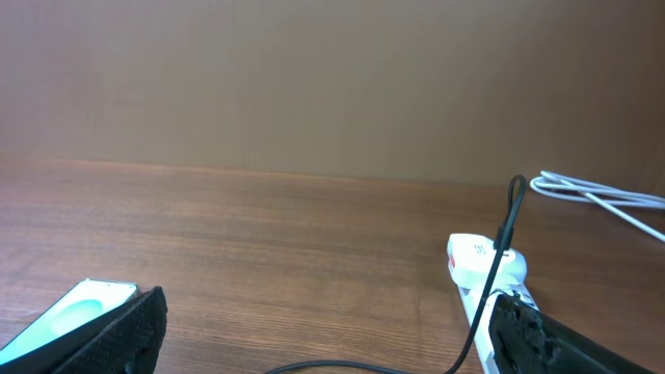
Quick check: fingertips to the phone at pixel (96, 296), along the approach axis, how far? -> 7.3 inches
In this picture, the phone at pixel (96, 296) is left of the gripper or right? -> left
